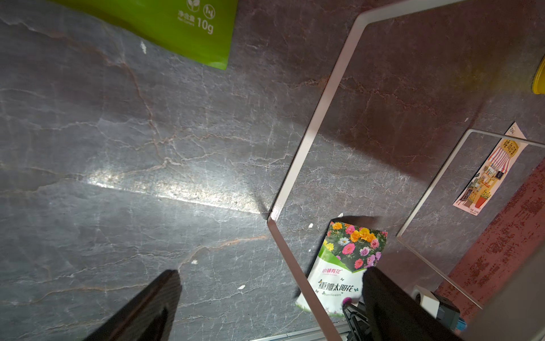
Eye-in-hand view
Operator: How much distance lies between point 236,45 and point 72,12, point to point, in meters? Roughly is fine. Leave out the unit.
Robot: 0.09
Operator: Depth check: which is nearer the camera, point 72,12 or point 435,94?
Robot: point 72,12
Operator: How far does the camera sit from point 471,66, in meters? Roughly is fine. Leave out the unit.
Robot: 0.25
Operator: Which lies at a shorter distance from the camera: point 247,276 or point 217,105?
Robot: point 217,105
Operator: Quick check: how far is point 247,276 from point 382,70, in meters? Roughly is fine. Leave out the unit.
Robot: 0.27
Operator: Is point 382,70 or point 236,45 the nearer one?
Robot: point 236,45
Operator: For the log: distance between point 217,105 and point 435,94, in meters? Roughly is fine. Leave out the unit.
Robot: 0.27
